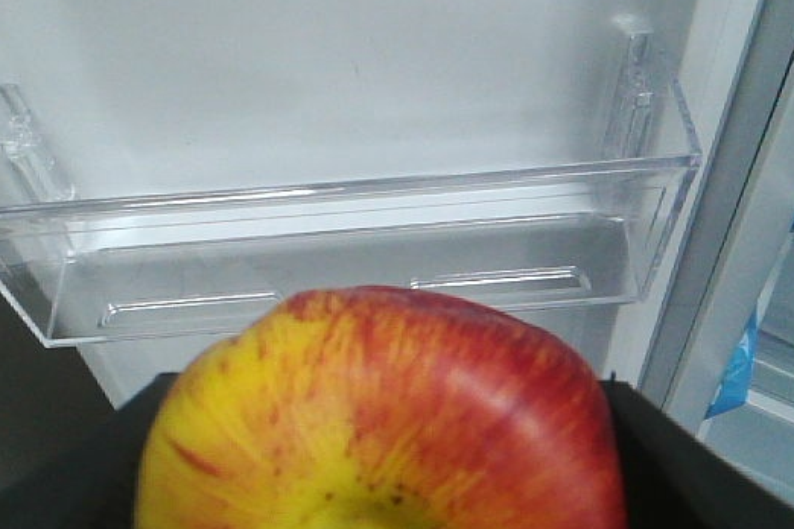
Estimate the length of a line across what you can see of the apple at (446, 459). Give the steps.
Real span ≈ 5.8 cm
Edges: (142, 459), (616, 459)
Span in the image = 616 - 142 = 474 px
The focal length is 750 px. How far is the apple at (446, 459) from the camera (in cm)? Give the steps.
Depth = focal length × real span / span in the image = 750 × 5.8 / 474 = 9.2 cm
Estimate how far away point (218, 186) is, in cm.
34.1
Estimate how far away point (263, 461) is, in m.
0.086
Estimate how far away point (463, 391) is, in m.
0.090
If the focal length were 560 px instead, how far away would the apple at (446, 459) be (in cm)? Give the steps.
Depth = focal length × real span / span in the image = 560 × 5.8 / 474 = 6.9 cm
